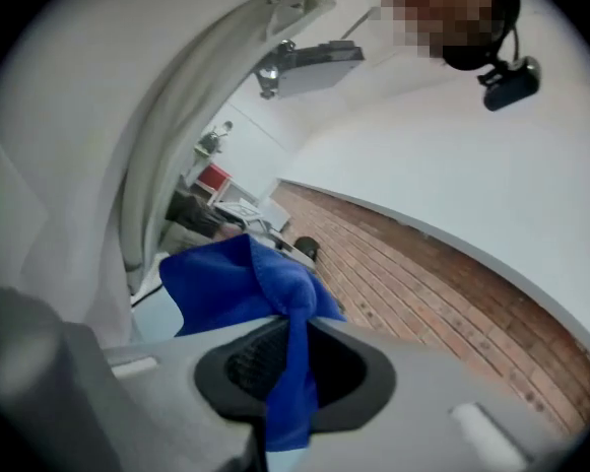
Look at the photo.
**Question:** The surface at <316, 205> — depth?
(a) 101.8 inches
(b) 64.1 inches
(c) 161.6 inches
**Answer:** (b)

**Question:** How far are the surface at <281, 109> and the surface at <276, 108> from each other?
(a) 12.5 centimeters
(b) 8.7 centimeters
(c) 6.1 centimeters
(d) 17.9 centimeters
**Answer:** (a)

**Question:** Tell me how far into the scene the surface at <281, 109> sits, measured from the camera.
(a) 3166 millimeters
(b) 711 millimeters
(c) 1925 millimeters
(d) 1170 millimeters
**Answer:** (a)

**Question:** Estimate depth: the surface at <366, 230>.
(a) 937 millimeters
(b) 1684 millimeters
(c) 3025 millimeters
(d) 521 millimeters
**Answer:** (a)

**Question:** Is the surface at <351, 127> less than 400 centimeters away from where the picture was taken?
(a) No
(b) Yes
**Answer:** (b)

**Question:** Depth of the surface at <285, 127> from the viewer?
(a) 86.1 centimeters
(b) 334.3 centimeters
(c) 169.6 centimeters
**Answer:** (b)

